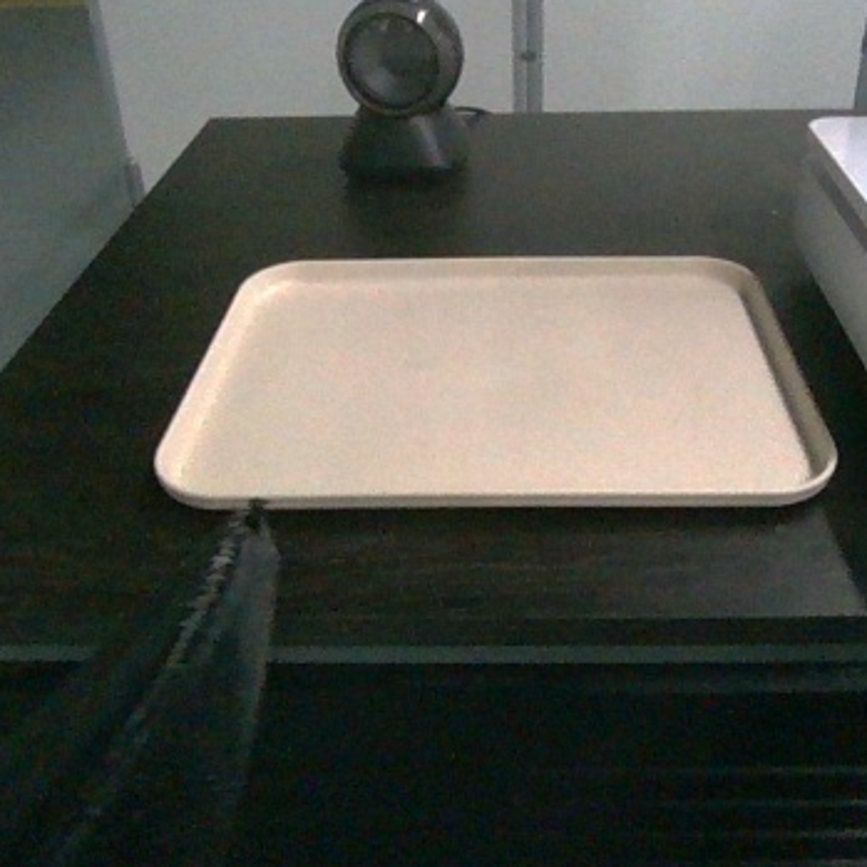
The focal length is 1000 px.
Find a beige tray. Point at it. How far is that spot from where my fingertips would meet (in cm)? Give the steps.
Where the fingertips would meet: pixel (599, 552), depth ~ 10.0 cm
Beige tray: pixel (428, 381), depth ~ 51.0 cm
Forward = object depth - fingertip depth = 51.0 - 10.0 = 41.0 cm
Right of the fingertips ~ -5.2 cm
Down from the fingertips ~ 0.5 cm
Total distance = sqrt(forward**2 + right**2 + down**2) = sqrt(41.0**2 + (-5.2)**2 + 0.5**2) = 41.3 cm
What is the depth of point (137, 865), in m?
0.072
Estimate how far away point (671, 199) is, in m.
0.707
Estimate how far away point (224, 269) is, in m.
0.627
